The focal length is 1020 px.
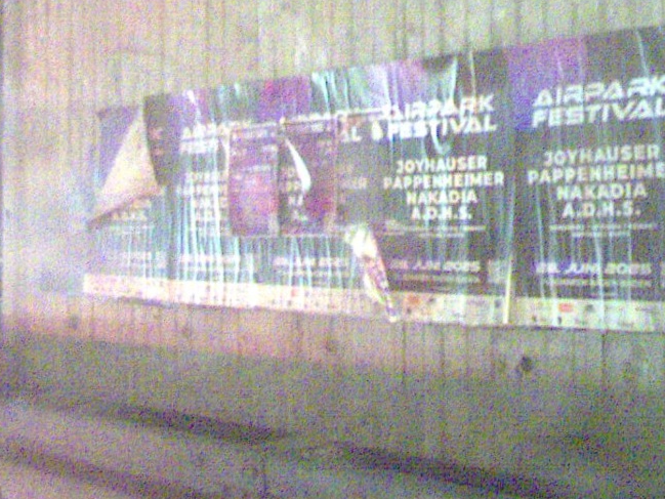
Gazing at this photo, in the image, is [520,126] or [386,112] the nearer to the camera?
[520,126]

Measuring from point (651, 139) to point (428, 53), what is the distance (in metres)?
0.85

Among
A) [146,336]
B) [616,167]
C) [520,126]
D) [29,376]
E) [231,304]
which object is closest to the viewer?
[616,167]

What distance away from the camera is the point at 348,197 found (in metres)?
3.56

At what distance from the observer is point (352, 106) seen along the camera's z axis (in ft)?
11.6

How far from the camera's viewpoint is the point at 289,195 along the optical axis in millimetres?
3741

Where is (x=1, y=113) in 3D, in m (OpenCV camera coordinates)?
(-1.60, -0.65, 5.14)

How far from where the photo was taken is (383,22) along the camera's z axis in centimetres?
344

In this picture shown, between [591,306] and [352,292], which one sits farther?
[352,292]

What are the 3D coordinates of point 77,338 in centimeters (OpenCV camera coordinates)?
(-112, 38, 469)

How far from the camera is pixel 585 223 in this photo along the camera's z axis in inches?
114

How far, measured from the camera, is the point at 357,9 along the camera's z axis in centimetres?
351

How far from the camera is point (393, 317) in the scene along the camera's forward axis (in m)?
3.42

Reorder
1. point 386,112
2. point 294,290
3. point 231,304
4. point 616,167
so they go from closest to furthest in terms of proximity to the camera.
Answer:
point 616,167, point 386,112, point 294,290, point 231,304

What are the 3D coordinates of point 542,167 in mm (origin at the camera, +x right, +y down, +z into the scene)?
(626, -238, 2985)

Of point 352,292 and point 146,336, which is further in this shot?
point 146,336

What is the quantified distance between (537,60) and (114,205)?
2.17 metres

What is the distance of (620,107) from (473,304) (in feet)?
2.46

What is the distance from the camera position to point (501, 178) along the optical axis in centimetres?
312

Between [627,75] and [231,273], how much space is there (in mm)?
1780

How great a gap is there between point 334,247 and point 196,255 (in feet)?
2.53

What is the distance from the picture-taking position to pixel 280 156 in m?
3.82

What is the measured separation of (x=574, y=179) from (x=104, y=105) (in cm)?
238
